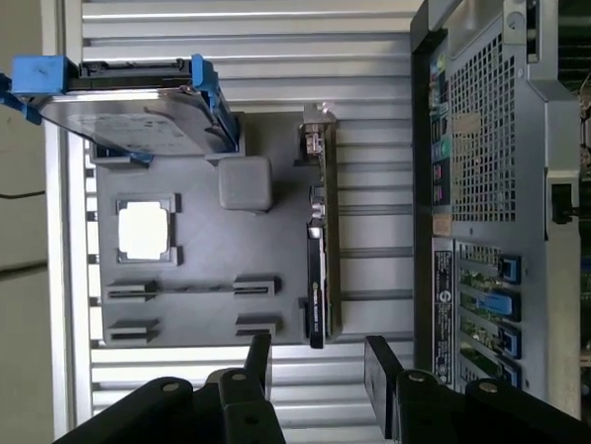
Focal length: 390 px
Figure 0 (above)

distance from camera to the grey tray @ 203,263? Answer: It's about 35.0 centimeters away.
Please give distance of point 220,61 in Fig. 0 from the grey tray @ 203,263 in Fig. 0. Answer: approx 18.4 centimeters
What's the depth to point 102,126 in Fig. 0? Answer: Maybe 25.2 centimeters.
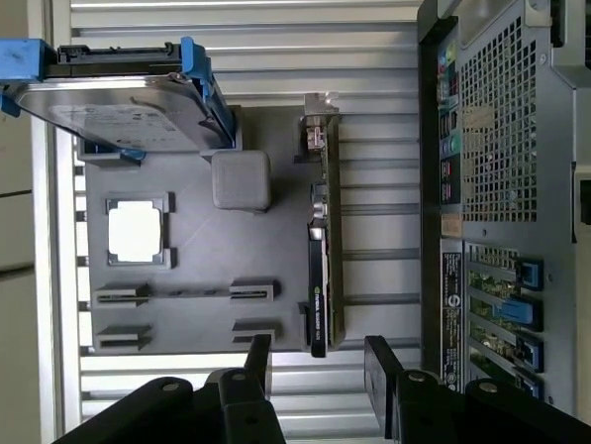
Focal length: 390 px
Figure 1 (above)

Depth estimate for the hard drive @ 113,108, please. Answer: Approximately 21.4 centimeters.
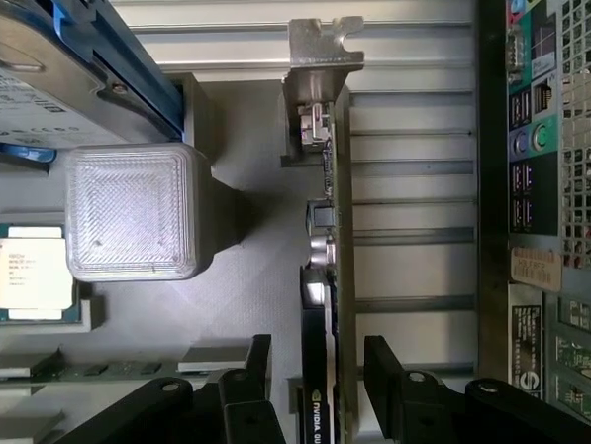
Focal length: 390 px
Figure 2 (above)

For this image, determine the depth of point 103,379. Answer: 19.8 centimeters from the camera.
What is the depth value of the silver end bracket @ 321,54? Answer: It's about 9.9 centimeters away.
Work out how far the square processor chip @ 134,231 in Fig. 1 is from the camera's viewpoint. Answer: Maybe 31.5 centimeters.
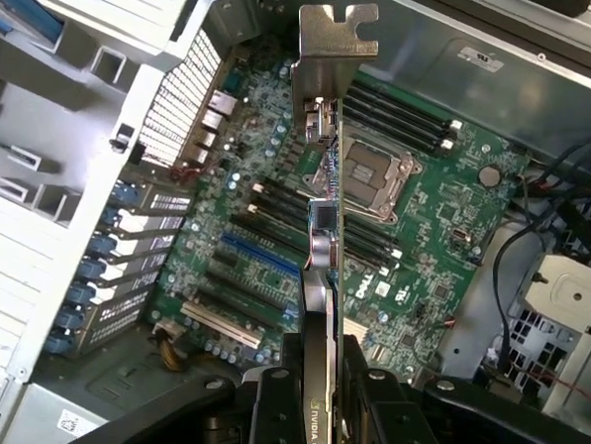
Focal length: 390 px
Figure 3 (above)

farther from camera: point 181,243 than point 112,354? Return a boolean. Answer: true
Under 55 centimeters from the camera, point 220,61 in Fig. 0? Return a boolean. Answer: true
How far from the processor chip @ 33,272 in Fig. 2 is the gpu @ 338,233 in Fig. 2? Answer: 16.4 centimeters or so.
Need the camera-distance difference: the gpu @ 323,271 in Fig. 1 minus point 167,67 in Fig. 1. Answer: Around 7.7 centimeters, I think.
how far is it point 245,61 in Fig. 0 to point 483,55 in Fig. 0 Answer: 20.2 centimeters
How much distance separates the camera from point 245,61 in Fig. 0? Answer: Depth: 35.8 centimeters.
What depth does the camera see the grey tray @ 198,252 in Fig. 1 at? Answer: It's roughly 33.1 centimeters from the lens.
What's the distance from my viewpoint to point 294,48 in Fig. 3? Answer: The camera is 39.1 centimeters from point 294,48 in Fig. 3.
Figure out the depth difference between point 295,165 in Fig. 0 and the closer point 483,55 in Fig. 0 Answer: About 10.1 centimeters further away.
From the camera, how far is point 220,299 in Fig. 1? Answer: I'd say 33.2 centimeters.
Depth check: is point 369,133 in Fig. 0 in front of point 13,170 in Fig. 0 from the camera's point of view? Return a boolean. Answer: true
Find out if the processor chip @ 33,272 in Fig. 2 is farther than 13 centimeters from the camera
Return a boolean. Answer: true
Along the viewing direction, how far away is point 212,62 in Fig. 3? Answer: Roughly 34.3 centimeters from the viewpoint.
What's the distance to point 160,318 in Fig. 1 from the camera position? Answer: Maybe 33.1 centimeters.
